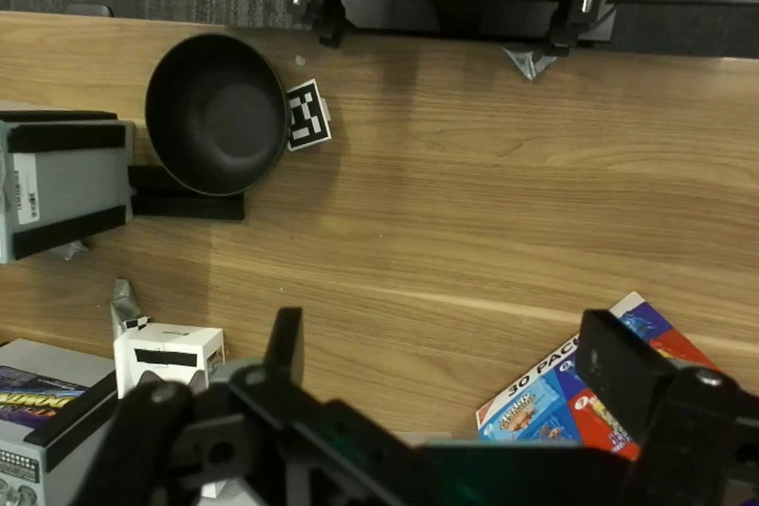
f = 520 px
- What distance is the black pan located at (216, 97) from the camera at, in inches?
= 24.8
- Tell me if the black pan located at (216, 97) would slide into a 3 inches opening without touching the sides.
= No.
